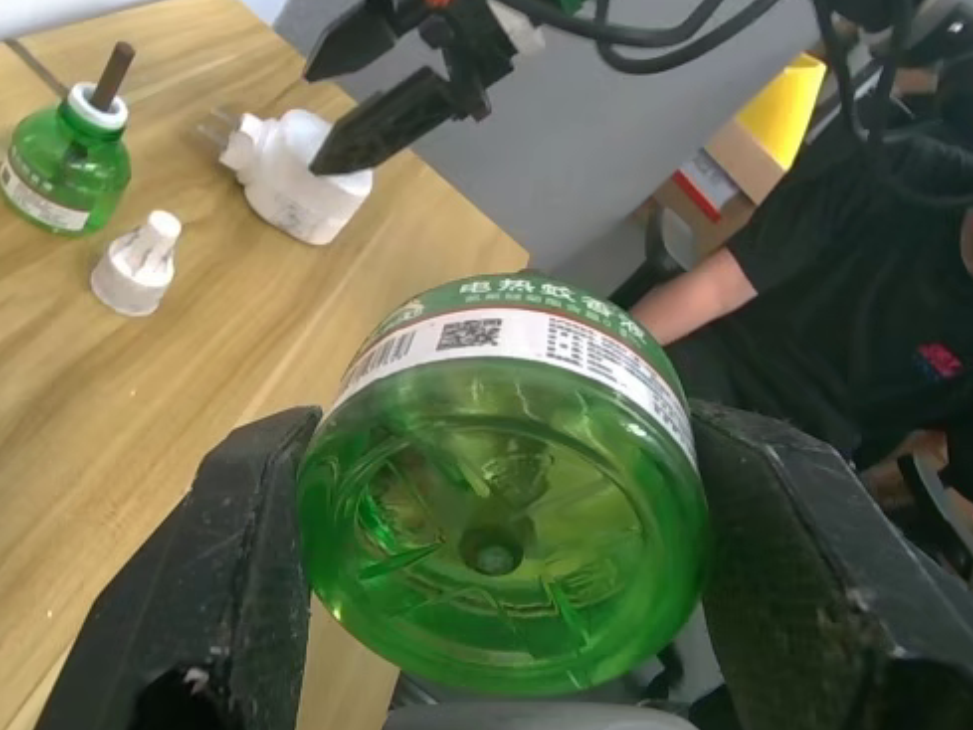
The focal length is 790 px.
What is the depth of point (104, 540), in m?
0.239
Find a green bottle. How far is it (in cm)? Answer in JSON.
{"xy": [498, 470], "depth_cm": 8.1}
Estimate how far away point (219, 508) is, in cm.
7.3
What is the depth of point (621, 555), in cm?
8.3
